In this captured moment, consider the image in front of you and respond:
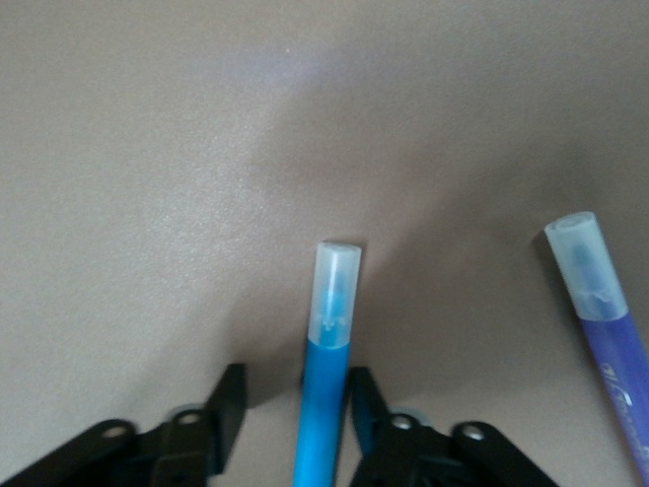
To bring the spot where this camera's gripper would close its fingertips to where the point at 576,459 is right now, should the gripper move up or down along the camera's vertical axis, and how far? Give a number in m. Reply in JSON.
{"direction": "down", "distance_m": 0.025}

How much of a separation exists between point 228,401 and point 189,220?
6.6 cm

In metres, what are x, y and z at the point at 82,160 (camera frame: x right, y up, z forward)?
(-0.091, 0.031, 0.146)

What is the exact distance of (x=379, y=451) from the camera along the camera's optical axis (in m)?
0.099

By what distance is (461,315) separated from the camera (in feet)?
0.480

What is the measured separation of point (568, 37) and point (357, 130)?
0.075 meters

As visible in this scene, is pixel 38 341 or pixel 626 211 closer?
pixel 626 211

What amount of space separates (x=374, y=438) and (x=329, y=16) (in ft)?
0.440

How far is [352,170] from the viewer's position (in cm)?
14.0

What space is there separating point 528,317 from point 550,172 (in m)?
0.053

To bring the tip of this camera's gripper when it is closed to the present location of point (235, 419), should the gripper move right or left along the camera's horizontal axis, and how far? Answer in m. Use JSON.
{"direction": "left", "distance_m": 0.023}

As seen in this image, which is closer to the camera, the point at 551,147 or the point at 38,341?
the point at 551,147

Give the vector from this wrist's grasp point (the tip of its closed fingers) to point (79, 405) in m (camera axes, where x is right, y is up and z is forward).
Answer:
(-0.094, -0.008, 0.000)

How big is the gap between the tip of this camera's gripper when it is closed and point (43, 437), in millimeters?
114

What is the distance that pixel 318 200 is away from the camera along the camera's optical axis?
14.2cm

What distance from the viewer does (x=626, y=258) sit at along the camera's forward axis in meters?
0.139

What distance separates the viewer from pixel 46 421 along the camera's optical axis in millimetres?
166

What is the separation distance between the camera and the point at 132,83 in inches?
5.48

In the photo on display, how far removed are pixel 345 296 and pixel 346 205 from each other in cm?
3.3

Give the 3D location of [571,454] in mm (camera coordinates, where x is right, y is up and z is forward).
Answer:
(96, -82, 153)

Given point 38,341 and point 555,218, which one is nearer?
point 555,218

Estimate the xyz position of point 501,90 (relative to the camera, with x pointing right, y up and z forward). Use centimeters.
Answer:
(5.9, 5.2, 13.2)

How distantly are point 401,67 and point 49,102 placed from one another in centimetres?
12.8

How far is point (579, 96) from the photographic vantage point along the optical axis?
5.14 inches

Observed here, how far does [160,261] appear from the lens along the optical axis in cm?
15.0
